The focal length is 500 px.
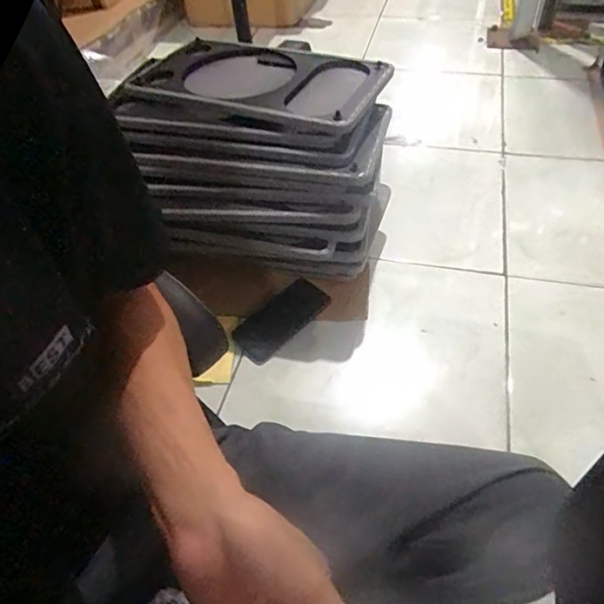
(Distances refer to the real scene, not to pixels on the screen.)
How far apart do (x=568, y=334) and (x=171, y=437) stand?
67.8cm

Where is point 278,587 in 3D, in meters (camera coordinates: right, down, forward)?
(-0.013, 0.160, 0.278)

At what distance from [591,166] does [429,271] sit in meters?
0.49

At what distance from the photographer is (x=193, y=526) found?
0.950 ft

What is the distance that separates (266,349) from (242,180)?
0.27 meters

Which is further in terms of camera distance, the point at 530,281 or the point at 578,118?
the point at 578,118

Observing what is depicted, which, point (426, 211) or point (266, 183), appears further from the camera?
point (426, 211)

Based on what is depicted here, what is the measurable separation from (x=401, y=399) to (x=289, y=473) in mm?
304

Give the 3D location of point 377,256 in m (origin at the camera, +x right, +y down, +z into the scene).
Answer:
(0.140, -0.085, 0.919)

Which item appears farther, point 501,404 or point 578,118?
point 578,118

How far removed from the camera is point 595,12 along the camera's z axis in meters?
1.44

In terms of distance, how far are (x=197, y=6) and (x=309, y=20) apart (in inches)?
14.11

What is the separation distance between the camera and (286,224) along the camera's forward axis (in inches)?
29.07

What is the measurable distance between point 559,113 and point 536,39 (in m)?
0.27

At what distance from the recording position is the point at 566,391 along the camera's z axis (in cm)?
70.6

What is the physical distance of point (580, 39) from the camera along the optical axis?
4.819 feet

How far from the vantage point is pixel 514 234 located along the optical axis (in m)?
0.95

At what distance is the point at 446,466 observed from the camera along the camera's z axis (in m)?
0.44

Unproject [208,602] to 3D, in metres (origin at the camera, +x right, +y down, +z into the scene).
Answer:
(-0.055, 0.177, 0.291)

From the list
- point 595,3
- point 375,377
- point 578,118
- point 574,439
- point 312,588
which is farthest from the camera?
point 595,3

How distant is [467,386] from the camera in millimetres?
713

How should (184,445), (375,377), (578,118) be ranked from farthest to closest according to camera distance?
(578,118) > (375,377) > (184,445)

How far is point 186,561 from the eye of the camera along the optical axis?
0.29 m
